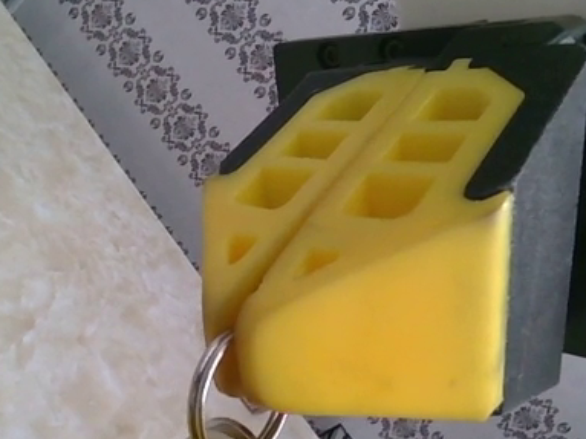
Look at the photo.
Operator: Please verify whether the lens is less than 2 in from point (429, 346).
a. No
b. Yes
Robot: a. No
Operator: If I'm looking through this camera, how far away is point (221, 155)?
a. 20.1 in
b. 30.3 in
c. 13.3 in
Robot: b. 30.3 in
Operator: How far into the scene is point (296, 337), counting from the camera?
a. 1.5 in
b. 0.7 in
c. 3.0 in
Robot: c. 3.0 in
Operator: Could you check which is nearer to the camera, point (39, 377) or point (288, 126)?
a. point (288, 126)
b. point (39, 377)
Robot: a. point (288, 126)
Operator: What distance is point (65, 386) from the camera at?
a. 4.2 in
b. 17.3 in
c. 10.8 in
d. 6.7 in
Robot: b. 17.3 in
